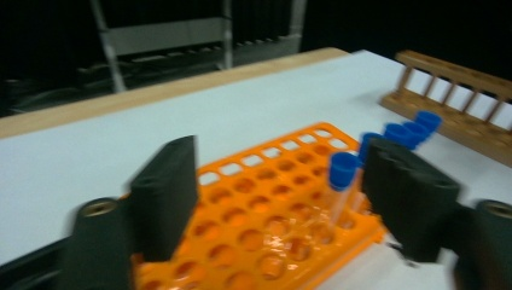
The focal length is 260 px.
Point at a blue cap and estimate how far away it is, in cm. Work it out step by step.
Position in the image: (343, 160)
Edges: (329, 170), (353, 172)
Apparent size = √((353 − 329)² + (172 − 170)²) = 24 px
Real size ≈ 1.3 cm
Distance = focal length × real size ÷ apparent size = 260 × 1.3 ÷ 24 = 14.1 cm
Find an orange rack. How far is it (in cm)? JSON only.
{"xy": [262, 243], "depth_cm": 17.8}
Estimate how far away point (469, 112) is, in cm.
42.5
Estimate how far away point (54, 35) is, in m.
1.290
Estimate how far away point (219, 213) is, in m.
0.194
